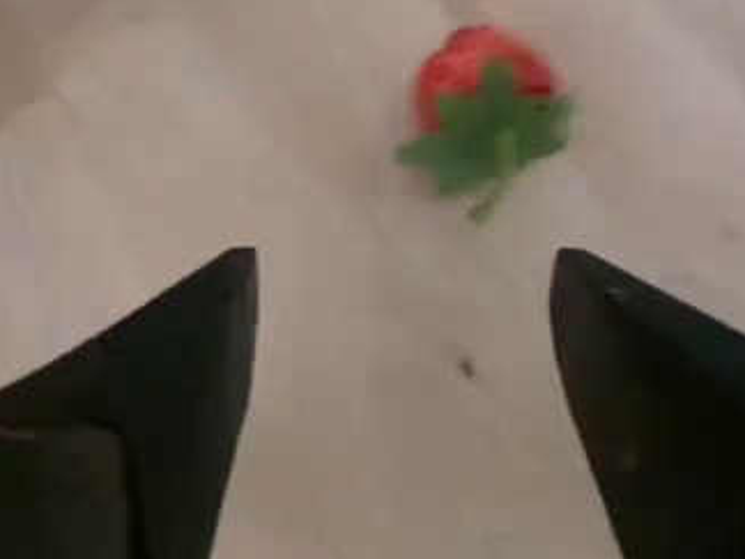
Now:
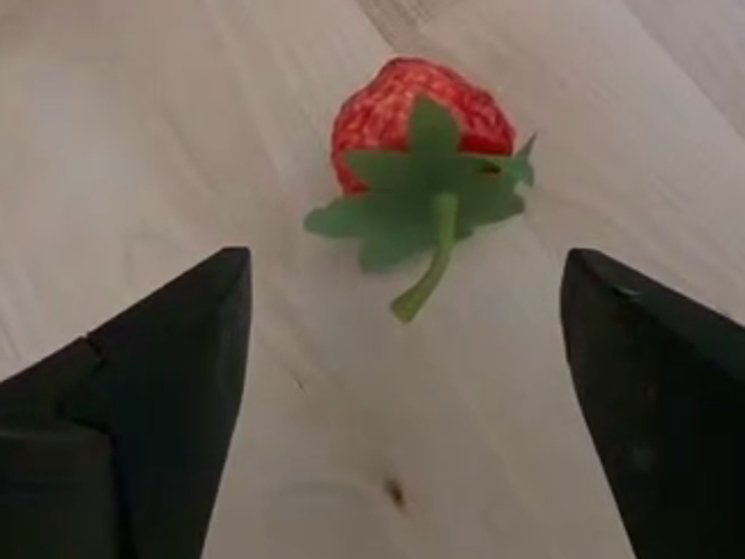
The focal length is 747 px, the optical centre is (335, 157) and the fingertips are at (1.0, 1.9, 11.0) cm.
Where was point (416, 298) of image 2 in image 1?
[481, 214]
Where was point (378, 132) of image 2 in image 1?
[452, 83]
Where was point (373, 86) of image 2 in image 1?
[447, 48]
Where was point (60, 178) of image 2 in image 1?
[187, 127]
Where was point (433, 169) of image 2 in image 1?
[496, 112]
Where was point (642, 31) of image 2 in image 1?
[664, 3]
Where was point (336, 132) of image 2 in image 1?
[417, 84]
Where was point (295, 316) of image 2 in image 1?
[383, 229]
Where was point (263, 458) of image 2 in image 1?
[356, 342]
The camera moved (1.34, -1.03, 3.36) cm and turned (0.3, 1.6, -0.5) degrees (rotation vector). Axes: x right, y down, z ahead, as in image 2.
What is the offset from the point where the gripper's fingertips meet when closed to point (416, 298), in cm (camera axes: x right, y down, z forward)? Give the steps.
Same point in image 1: (481, 214)
Lens distortion: small
With the camera's turn undone = (481, 214) rotated by (-0.3, -1.6, 0.5) degrees = (459, 219)
Parallax in y = 219 − 298 = -79 px
Pixels from centre = 219 − 157 = 62 px
Depth = (focal length × move down − pixels from centre × move ahead) / parallax = (747 × (-1.03) − 62 × 3.36) / (-79) = (-769.41 − 208.32) / (-79) = -977.73 / (-79) = 12.4 cm
Right of the camera = (x − centre x) × depth / focal length = (416 − 335) × 12.4 / 747 = 1.3 cm
Down from the camera = (y − centre y) × depth / focal length = (298 − 157) × 12.4 / 747 = 2.3 cm
From the fingertips = (right, down, depth) − fingertips = (1.3, 2.3, 12.4) − (1.0, 1.9, 11.0) = (0.3, 0.4, 1.4) cm
Between the fingers? maybe
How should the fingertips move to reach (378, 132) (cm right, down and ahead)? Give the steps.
Same point in image 1: (452, 83)
Lens distortion: small
With the camera's turn undone = (452, 83) rotated by (-0.3, -1.6, 0.5) degrees = (431, 88)
Parallax in x = 431 − 378 = 53 px
Pixels from centre = 431 − 335 = 96 px
Depth = (focal length × move right − pixels from centre × move ahead) / parallax = (747 × 1.34 − 96 × 3.36) / 53 = (1000.98 − 322.56) / 53 = 678.42 / 53 = 12.8 cm
Right of the camera = (x − centre x) × depth / focal length = (378 − 335) × 12.8 / 747 = 0.7 cm
Down from the camera = (y − centre y) × depth / focal length = (132 − 157) × 12.8 / 747 = -0.4 cm
From the fingertips = (right, down, depth) − fingertips = (0.7, -0.4, 12.8) − (1.0, 1.9, 11.0) = (-0.3, -2.3, 1.8) cm
Between the fingers? no
